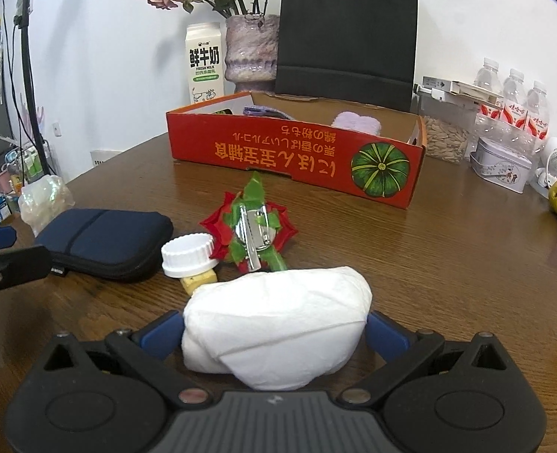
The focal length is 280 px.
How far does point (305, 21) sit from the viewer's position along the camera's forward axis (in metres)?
0.406

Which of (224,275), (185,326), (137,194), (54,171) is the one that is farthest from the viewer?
(54,171)

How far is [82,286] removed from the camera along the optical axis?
17.1cm

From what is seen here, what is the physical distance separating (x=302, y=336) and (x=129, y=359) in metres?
0.067

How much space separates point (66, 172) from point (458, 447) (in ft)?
5.843

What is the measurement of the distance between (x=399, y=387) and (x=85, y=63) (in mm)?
1312

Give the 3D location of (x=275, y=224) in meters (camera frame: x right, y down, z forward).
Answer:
(-0.002, -0.001, 0.184)

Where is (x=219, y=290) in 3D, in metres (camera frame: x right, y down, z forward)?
(-0.027, 0.029, 0.122)

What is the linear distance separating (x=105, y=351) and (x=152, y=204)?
228 mm

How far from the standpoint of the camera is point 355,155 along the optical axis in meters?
0.263

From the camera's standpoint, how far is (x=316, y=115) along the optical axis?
0.481 m

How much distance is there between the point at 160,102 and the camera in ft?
2.504

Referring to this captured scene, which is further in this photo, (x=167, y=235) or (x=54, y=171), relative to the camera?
(x=54, y=171)

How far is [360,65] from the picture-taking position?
0.408 metres

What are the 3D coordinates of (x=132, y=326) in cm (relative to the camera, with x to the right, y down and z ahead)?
(-9.1, 6.0, 14.7)

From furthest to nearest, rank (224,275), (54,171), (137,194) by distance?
1. (54,171)
2. (137,194)
3. (224,275)

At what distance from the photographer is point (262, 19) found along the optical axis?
419 mm

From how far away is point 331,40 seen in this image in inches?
16.03

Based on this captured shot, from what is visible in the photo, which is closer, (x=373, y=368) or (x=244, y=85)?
(x=373, y=368)

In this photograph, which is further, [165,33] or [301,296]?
[165,33]

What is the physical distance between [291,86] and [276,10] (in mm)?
228

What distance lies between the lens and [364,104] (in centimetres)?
43.0

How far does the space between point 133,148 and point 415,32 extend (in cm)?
53.5
